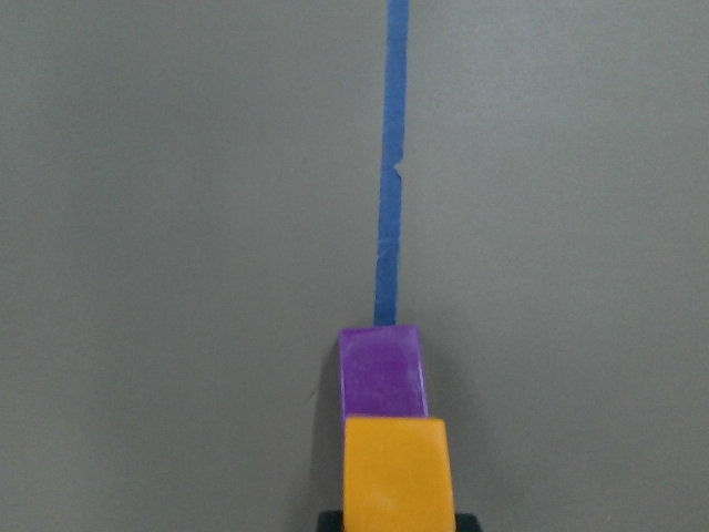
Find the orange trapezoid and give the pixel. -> (396, 471)
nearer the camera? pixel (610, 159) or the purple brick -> The purple brick
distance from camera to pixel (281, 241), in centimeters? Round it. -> About 22 cm
